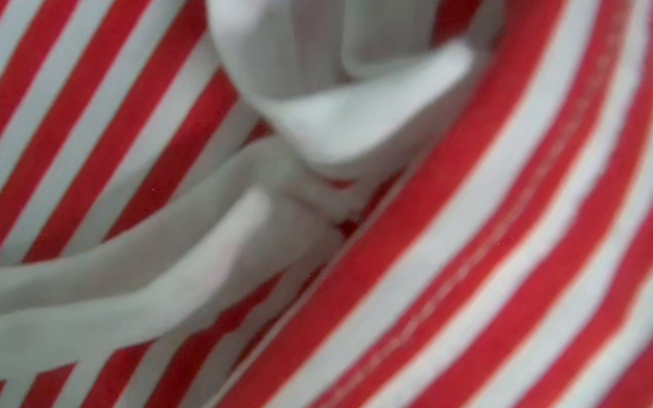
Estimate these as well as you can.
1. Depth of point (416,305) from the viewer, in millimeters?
Depth: 87 millimeters.
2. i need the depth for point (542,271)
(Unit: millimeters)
Approximately 92 millimeters.
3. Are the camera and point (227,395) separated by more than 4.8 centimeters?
Yes.
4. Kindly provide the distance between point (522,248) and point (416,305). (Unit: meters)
Best guess: 0.017 meters.
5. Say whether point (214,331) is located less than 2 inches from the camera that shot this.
No.
